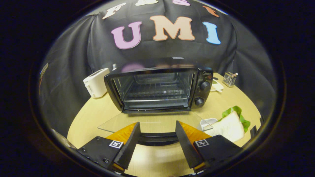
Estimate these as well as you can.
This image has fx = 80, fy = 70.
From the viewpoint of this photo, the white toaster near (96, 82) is 36.9 cm away.
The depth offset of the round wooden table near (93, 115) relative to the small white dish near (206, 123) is 7.0 cm.
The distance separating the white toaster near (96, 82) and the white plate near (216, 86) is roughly 75.4 cm.
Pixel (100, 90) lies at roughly 40.3 cm from the camera.
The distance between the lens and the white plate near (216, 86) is 43.6 cm.
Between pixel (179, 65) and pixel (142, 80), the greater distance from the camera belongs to pixel (142, 80).
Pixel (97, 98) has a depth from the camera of 41.8 cm.
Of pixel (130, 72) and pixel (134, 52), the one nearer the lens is pixel (130, 72).
